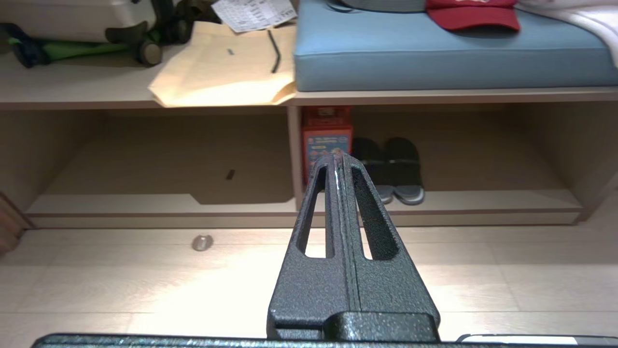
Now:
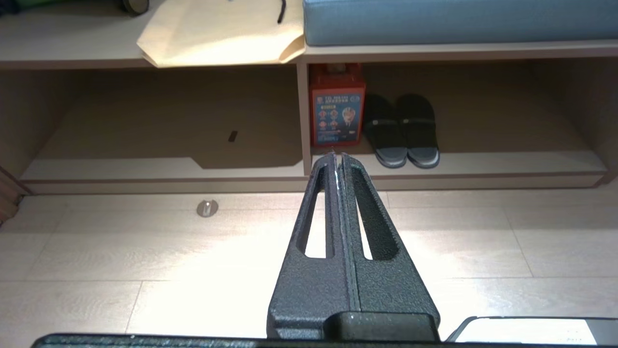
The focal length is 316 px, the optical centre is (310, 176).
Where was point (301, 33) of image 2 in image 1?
[292, 80]
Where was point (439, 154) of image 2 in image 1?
[424, 192]
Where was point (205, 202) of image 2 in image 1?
[201, 237]
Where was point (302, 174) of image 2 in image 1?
[294, 209]
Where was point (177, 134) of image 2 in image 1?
[178, 172]
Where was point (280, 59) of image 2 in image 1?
[272, 101]
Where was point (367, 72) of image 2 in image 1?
[357, 119]
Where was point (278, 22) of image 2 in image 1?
[272, 72]
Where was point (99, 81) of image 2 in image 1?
[109, 125]
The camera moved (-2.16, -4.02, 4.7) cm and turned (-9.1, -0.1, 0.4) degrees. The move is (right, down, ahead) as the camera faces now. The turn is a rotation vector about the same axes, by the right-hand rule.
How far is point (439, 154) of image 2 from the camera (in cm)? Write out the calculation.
Match in image 1: (424, 192)
Lens distortion: small
Without the rotation = (424, 192) rotated by (9.1, 0.1, -0.4) degrees = (425, 141)
Shift in x = 425 - 439 = -14 px
Pixels from centre = 425 - 310 = 115 px
Depth = (focal length * move right - pixels from centre * move ahead) / shift = (316 * (-2.16) - 115 * 4.7) / (-14) = (-682.56 - 540.5) / (-14) = -1223.06 / (-14) = 87.4 cm
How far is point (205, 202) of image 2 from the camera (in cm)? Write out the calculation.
Match in image 1: (201, 237)
Lens distortion: small
Without the rotation = (201, 237) rotated by (9.1, 0.1, -0.4) degrees = (204, 187)
Shift in y = 187 - 202 = -15 px
Pixels from centre = 187 - 176 = 11 px
Depth = (focal length * move down - pixels from centre * move ahead) / shift = (316 * (-4.02) - 11 * 4.7) / (-15) = (-1270.32 - 51.7) / (-15) = -1322.02 / (-15) = 88.1 cm
